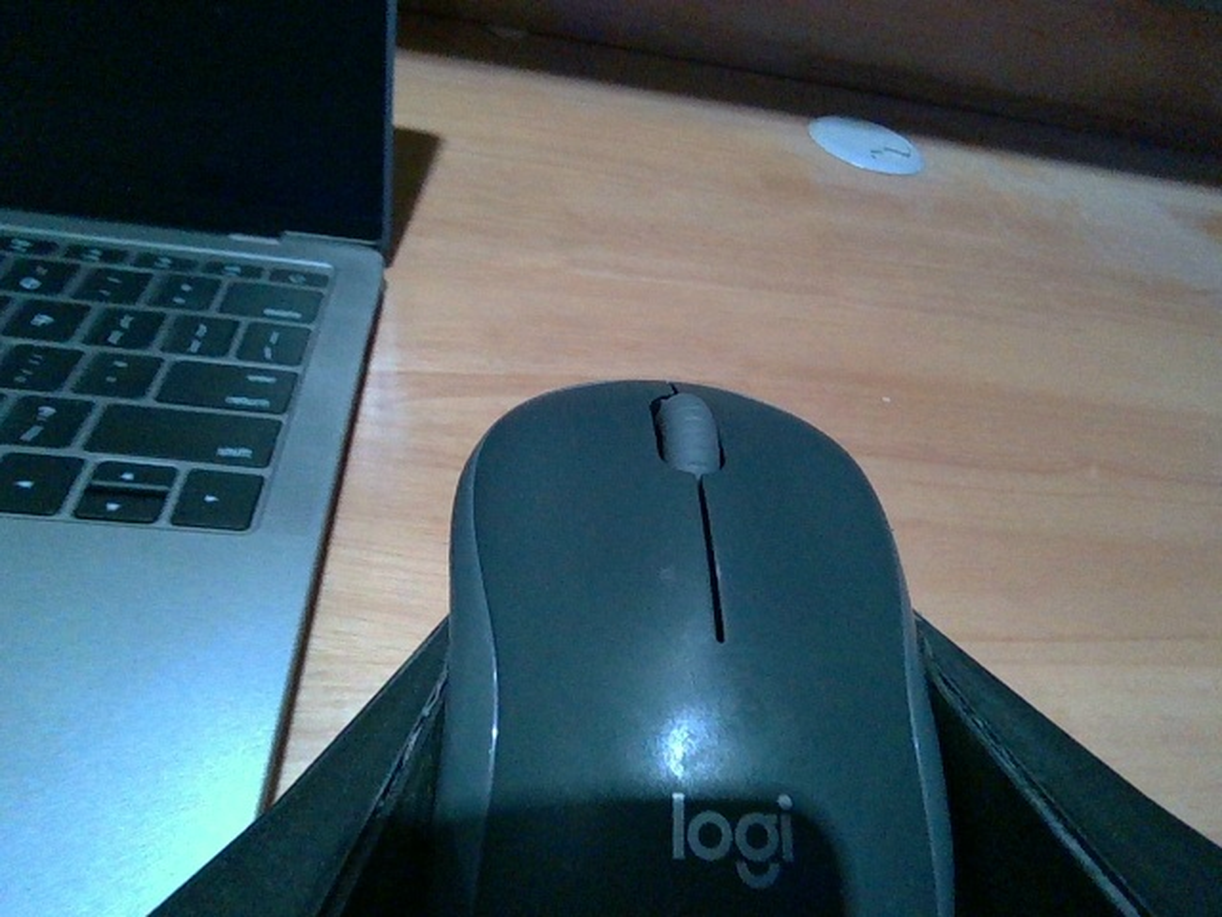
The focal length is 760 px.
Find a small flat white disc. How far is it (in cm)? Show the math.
Pixel: (863, 144)
Endpoints: (808, 126), (922, 164)
Size in the image = sqrt((922 - 808)**2 + (164 - 126)**2) = 120 px
Physical size ~ 7.0 cm
Depth = focal length * physical size / size in the image = 760 * 7.0 / 120 = 44.3 cm
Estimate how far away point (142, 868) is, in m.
0.119
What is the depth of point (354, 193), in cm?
25.3
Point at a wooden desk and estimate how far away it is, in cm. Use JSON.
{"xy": [802, 323], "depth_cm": 29.9}
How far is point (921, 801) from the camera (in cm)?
7.4
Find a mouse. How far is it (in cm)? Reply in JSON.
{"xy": [688, 650], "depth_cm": 7.6}
